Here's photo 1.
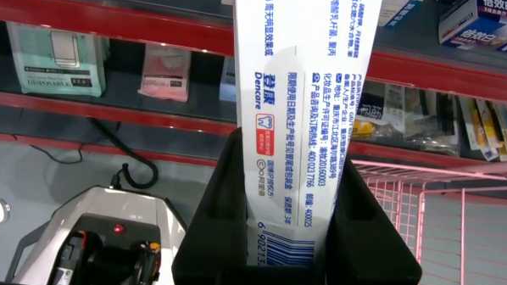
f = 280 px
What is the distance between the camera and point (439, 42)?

Point (439, 42) is at a depth of 32 cm.

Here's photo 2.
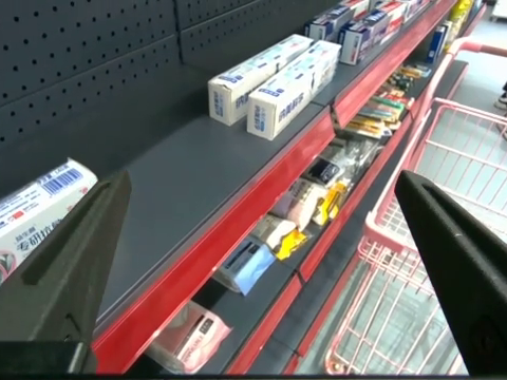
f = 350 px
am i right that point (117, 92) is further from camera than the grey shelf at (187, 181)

Yes

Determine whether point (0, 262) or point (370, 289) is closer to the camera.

Of point (0, 262) and point (370, 289), the camera is closer to point (0, 262).

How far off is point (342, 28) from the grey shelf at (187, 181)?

The segment joining the grey shelf at (187, 181) and point (342, 28) has a length of 42 cm.

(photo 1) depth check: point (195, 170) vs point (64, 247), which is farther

Between point (195, 170) and point (64, 247), the more distant from the lens is point (195, 170).

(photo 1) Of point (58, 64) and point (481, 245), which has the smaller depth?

Between point (58, 64) and point (481, 245), the one closer to the camera is point (58, 64).

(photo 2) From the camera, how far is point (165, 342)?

The picture puts point (165, 342) at a depth of 63 cm.

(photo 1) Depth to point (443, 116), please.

Along the camera's viewing axis, point (443, 116) is 72 cm out.

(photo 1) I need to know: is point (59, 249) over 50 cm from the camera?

Yes

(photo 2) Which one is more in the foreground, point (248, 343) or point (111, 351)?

Comparing how far point (248, 343) and point (111, 351) are from the camera, the nearer is point (111, 351).

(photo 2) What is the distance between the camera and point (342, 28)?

The distance between the lens and point (342, 28) is 61 cm.

